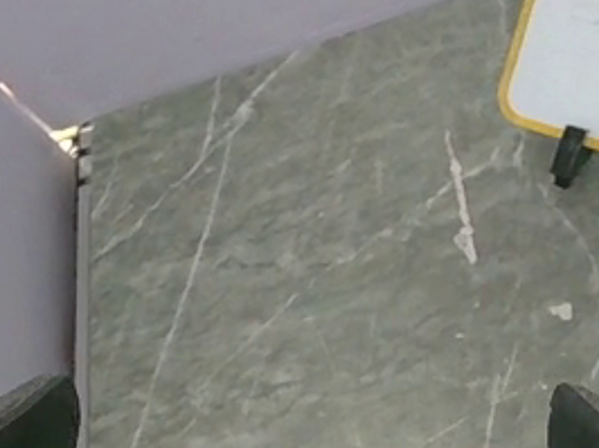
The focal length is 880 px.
Question: Camera-to-spot at (444, 176) range?
A: 59.7 centimeters B: 14.5 centimeters C: 121.1 centimeters D: 29.5 centimeters
Answer: A

Question: Straight-line distance, the spot at (444, 176) to the spot at (37, 158)?
A: 16.2 centimeters B: 7.8 centimeters C: 33.4 centimeters D: 68.9 centimeters
Answer: C

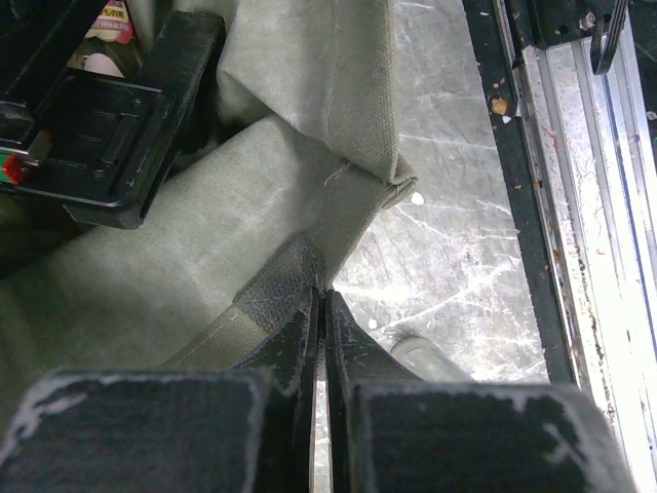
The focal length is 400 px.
Question: Camera-to-spot at (639, 306) range?
A: 33.8 centimeters B: 57.0 centimeters C: 96.0 centimeters D: 20.1 centimeters
Answer: A

Question: Straight-line distance, the spot at (639, 306) to the spot at (456, 81)?
A: 110.8 centimeters B: 52.1 centimeters C: 24.5 centimeters
Answer: C

